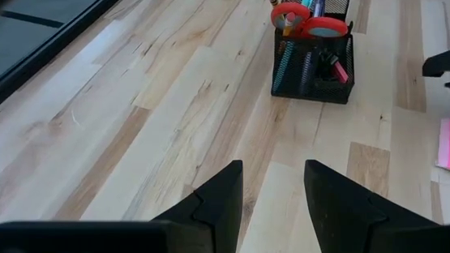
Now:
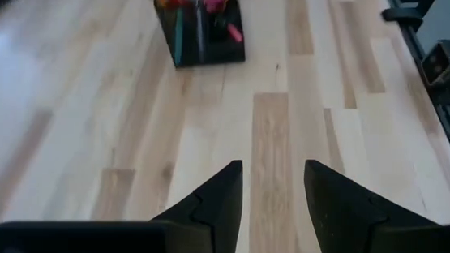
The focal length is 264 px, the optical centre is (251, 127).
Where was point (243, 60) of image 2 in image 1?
[345, 102]
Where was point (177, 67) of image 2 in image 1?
[273, 94]
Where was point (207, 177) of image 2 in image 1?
[289, 226]
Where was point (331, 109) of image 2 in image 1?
[439, 183]
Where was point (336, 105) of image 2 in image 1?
[448, 183]
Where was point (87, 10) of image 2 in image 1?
[194, 17]
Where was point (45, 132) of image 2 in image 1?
[137, 131]
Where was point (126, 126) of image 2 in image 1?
[214, 145]
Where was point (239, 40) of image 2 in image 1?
[344, 81]
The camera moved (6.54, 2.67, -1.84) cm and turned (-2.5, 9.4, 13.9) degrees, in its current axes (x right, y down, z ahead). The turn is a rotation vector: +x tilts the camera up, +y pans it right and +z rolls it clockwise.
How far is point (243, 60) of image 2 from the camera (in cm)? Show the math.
Match in image 1: (345, 102)
Lens distortion: small
Without the rotation = (345, 102) rotated by (2.5, -9.4, -13.9) degrees = (290, 76)
Parallax in x = 290 − 243 = 47 px
Pixels from centre = 290 − 251 = 39 px
Depth = (focal length × move right − pixels from centre × move ahead) ÷ parallax = (264 × 6.54 − 39 × (-1.84)) ÷ 47 = (1726.56 − (-71.76)) ÷ 47 = 1798.32 ÷ 47 = 38.3 cm
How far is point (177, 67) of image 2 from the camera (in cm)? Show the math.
Match in image 1: (273, 94)
Lens distortion: small
Without the rotation = (273, 94) rotated by (2.5, -9.4, -13.9) degrees = (220, 83)
Parallax in x = 220 − 177 = 43 px
Pixels from centre = 220 − 251 = -31 px
Depth = (focal length × move right − pixels from centre × move ahead) ÷ parallax = (264 × 6.54 − (-31) × (-1.84)) ÷ 43 = (1726.56 − 57.04) ÷ 43 = 1669.52 ÷ 43 = 38.8 cm
